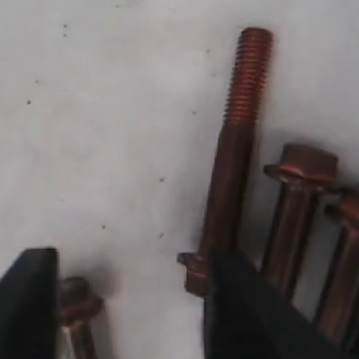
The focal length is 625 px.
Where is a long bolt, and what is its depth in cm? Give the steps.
Pixel: (234, 152)
Edge pixels: (194, 295), (267, 31)
Size in the image = √((267 - 194)² + (295 - 31)²) = 274 px
Actual size ≈ 7.5 cm
Depth = focal length × actual size / size in the image = 625 × 7.5 / 274 = 17.1 cm
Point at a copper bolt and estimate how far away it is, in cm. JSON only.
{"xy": [81, 348], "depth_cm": 18.2}
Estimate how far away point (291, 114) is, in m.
0.175
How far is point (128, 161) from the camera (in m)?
0.188
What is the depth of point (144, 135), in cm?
18.7
